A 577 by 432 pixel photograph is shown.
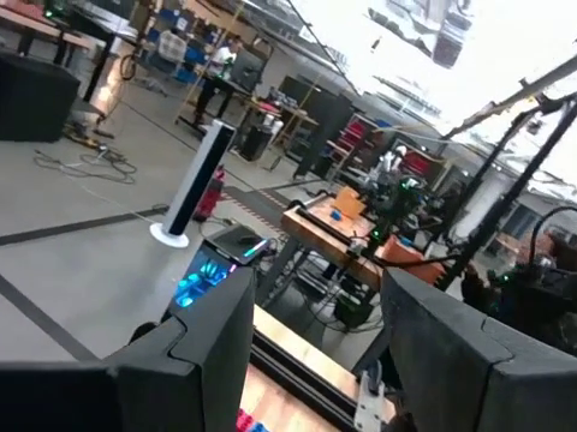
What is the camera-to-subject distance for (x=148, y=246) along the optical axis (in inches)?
100.80

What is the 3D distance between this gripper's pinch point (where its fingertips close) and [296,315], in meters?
2.464

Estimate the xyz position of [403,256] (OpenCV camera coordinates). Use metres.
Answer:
(0.533, 0.187, 1.811)

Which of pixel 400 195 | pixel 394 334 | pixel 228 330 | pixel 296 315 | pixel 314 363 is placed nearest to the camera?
pixel 228 330

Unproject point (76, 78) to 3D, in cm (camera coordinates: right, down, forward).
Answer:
(-163.7, -106.2, 297.9)

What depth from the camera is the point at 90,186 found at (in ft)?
9.388

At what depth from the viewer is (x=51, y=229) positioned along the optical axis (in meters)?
2.180

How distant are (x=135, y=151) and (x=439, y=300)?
4259 mm

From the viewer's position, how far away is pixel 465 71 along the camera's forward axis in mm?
4691

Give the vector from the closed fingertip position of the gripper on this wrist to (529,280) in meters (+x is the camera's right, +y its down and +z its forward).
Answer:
(0.331, 0.071, 0.437)

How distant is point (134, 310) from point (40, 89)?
188.2 centimetres

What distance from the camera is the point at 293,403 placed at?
0.666 metres

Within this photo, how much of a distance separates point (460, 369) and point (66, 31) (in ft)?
12.208

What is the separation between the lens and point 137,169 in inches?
141.78

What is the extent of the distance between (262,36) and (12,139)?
135.82 inches

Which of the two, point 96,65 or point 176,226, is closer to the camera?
point 176,226

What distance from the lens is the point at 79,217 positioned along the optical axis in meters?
2.426

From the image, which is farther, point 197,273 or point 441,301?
point 197,273

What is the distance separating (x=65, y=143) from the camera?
328.5 centimetres

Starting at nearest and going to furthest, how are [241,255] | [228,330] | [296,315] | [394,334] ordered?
[228,330] < [394,334] < [241,255] < [296,315]

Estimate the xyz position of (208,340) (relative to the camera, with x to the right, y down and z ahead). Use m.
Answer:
(-0.013, 0.021, 0.065)

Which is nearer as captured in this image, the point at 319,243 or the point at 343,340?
the point at 319,243

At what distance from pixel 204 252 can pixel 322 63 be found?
158.23 inches

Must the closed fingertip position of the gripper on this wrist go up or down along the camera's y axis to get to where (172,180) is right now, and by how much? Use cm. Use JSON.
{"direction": "up", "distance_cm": 36.7}

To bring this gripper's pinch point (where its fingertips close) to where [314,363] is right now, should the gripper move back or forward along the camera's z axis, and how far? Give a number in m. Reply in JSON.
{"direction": "forward", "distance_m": 0.686}

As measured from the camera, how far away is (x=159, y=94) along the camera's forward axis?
17.867ft

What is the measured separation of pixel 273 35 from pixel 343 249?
433.4cm
